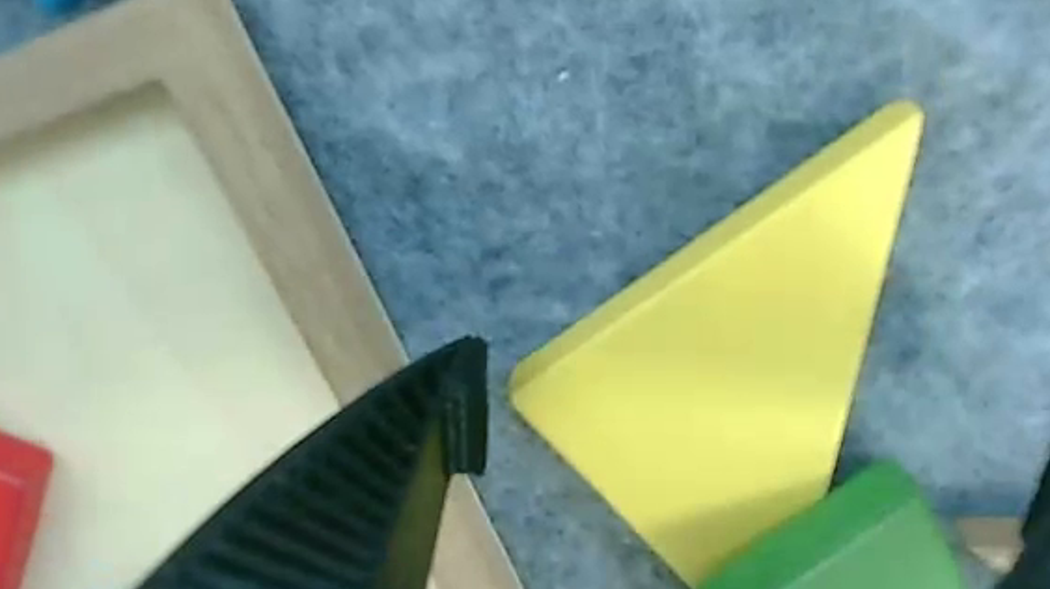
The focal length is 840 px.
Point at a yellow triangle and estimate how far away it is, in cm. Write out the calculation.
Location: (696, 396)
Edges: (701, 235), (842, 434)
Apparent size = sqrt((842 - 701)^2 + (434 - 235)^2) = 244 px
Real size: about 3.5 cm
Depth = focal length * real size / apparent size = 840 * 3.5 / 244 = 12.0 cm
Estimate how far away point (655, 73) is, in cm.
11.2
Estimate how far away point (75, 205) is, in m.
0.122
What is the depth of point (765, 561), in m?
0.123
